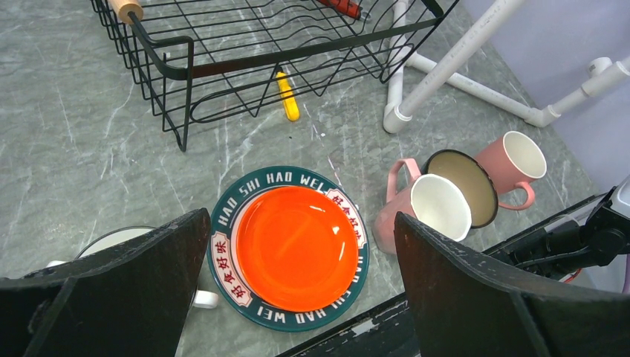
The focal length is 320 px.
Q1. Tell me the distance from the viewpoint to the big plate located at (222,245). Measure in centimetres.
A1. around 36.2 cm

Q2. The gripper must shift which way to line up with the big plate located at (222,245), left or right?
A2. left

